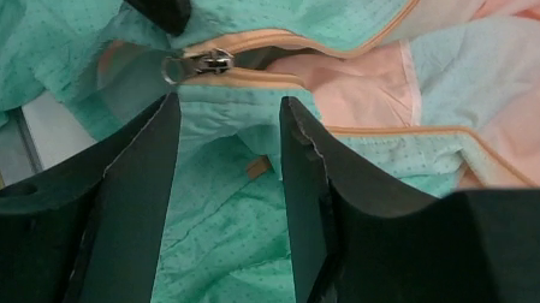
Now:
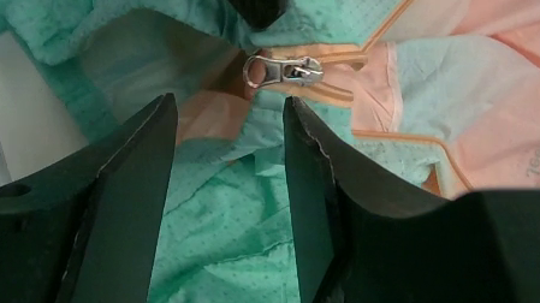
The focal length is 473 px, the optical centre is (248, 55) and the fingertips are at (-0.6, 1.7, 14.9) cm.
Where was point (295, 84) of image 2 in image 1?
[212, 75]
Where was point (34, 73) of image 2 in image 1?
[70, 118]
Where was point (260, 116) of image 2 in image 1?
[187, 108]
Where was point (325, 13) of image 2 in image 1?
[227, 7]
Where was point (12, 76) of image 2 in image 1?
[53, 123]
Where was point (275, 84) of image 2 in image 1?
[193, 77]
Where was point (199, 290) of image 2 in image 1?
[222, 293]
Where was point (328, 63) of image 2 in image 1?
[241, 51]
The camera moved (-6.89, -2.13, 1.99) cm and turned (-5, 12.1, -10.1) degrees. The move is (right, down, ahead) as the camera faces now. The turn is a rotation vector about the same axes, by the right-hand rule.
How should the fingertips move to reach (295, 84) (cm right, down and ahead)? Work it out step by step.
Same point in image 1: (212, 75)
Lens distortion: small
With the camera's turn undone = (212, 75) rotated by (5, -12.1, 10.1) degrees = (109, 18)
Disparity in x = 109 - 295 = -186 px
Pixels from centre = 109 - 248 = -139 px
Depth = (focal length * move right - pixels from centre * move ahead) / disparity = (473 * (-6.89) - (-139) * 1.99) / (-186) = (-3258.97 - (-276.61)) / (-186) = -2982.36 / (-186) = 16.0 cm
Right of the camera = (x - centre x) * depth / focal length = (295 - 248) * 16.0 / 473 = 1.6 cm
Down from the camera = (y - centre y) * depth / focal length = (84 - 55) * 16.0 / 473 = 1.0 cm
Offset = (right, down, depth) - fingertips = (1.6, 1.0, 16.0) - (-0.6, 1.7, 14.9) = (2.2, -0.7, 1.1) cm
If I closed now, would that point be between the fingertips? maybe
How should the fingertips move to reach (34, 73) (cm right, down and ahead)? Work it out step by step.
Same point in image 1: (70, 118)
Lens distortion: small
With the camera's turn undone = (70, 118) rotated by (5, -12.1, 10.1) degrees = (-60, 36)
Disparity in x = -60 - 34 = -94 px
Pixels from centre = -60 - 248 = -308 px
Depth = (focal length * move right - pixels from centre * move ahead) / disparity = (473 * (-6.89) - (-308) * 1.99) / (-94) = (-3258.97 - (-612.92)) / (-94) = -2646.05 / (-94) = 28.1 cm
Right of the camera = (x - centre x) * depth / focal length = (34 - 248) * 28.1 / 473 = -12.7 cm
Down from the camera = (y - centre y) * depth / focal length = (73 - 55) * 28.1 / 473 = 1.1 cm
Offset = (right, down, depth) - fingertips = (-12.7, 1.1, 28.1) - (-0.6, 1.7, 14.9) = (-12.1, -0.6, 13.2) cm
If I closed now, would that point be between the fingertips? no
